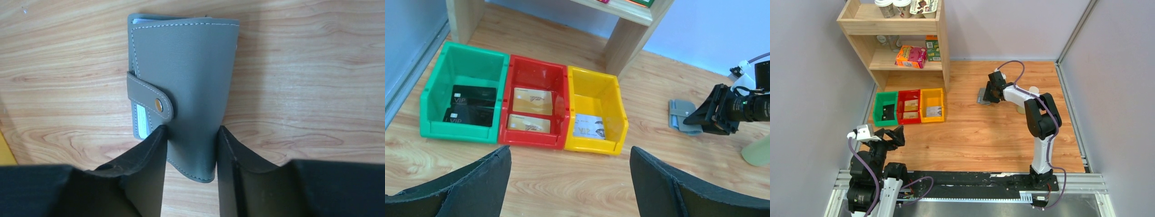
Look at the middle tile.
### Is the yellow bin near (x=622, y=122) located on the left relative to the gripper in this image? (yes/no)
No

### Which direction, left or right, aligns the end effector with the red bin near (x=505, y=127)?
Left.

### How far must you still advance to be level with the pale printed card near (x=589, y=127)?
Estimated 0.225 m.

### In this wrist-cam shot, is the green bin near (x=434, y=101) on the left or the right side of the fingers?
Easy: left.

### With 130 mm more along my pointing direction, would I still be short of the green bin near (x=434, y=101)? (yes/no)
Yes

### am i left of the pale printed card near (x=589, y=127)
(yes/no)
Yes

